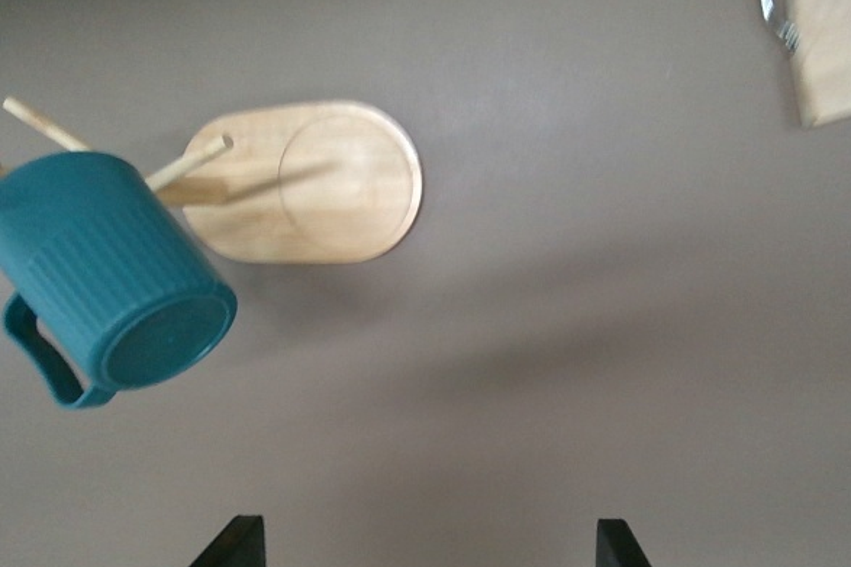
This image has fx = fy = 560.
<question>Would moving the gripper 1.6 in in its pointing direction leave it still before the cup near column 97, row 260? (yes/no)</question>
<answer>Yes.</answer>
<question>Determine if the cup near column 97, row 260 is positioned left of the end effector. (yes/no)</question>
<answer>Yes.</answer>
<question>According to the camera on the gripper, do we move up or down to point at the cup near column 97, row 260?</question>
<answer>Up.</answer>
